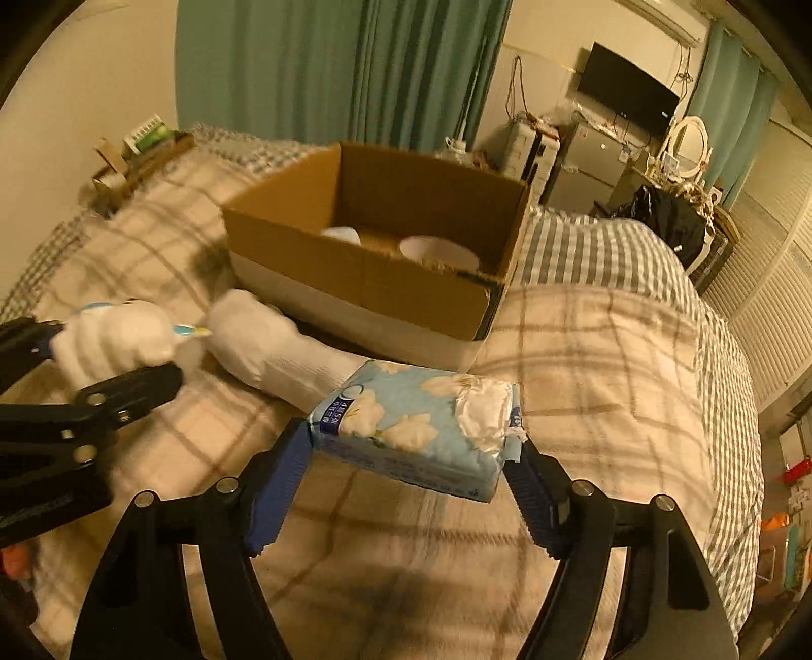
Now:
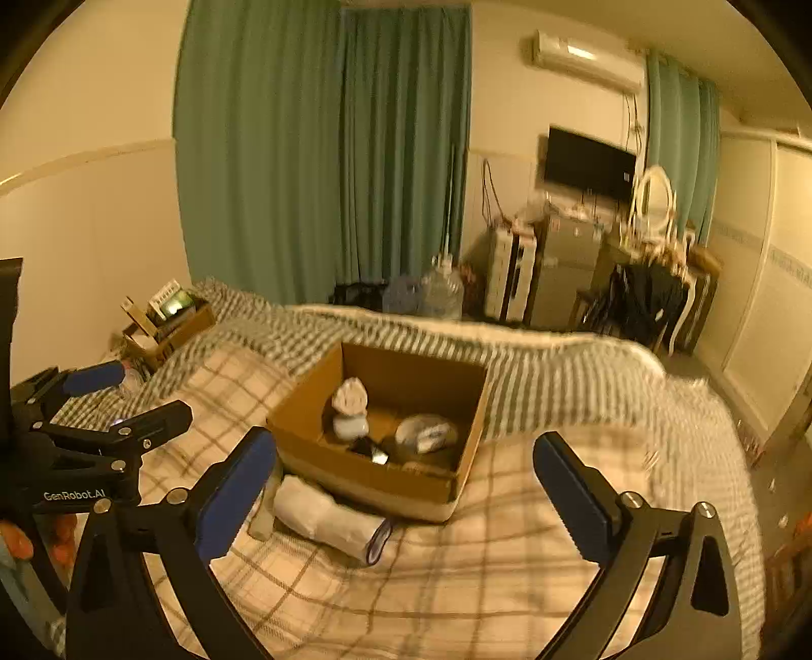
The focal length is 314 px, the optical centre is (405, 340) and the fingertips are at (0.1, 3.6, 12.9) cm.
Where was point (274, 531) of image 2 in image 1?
[204, 372]
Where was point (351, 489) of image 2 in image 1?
[329, 313]
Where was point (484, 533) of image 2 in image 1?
[519, 398]
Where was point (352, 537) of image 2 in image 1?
[316, 385]
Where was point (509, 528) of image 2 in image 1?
[553, 398]
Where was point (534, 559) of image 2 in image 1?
[598, 449]
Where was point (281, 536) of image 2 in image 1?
[217, 382]
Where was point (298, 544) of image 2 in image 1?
[238, 395]
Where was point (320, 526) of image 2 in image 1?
[270, 366]
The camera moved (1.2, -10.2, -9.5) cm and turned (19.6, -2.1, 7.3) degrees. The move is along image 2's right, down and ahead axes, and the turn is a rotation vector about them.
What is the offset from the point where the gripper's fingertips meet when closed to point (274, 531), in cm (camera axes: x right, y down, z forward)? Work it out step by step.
Match in image 1: (204, 372)
Lens distortion: too large to triangulate
Depth by eye ≈ 27.1 cm
Right of the camera ≈ -14.2 cm
Down from the camera ≈ 20.6 cm
Offset = (right, down, depth) − fingertips = (-14.2, 20.6, 27.1) − (0.1, 3.6, 12.9) = (-14.3, 17.0, 14.2) cm
Between the fingers? no
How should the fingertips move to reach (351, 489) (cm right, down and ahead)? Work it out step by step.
Match in image 1: (329, 313)
Lens distortion: too large to triangulate
Depth by eye ≈ 30.8 cm
Right of the camera ≈ -5.8 cm
Down from the camera ≈ 16.0 cm
Offset = (right, down, depth) − fingertips = (-5.8, 16.0, 30.8) − (0.1, 3.6, 12.9) = (-5.9, 12.4, 17.9) cm
Between the fingers? no
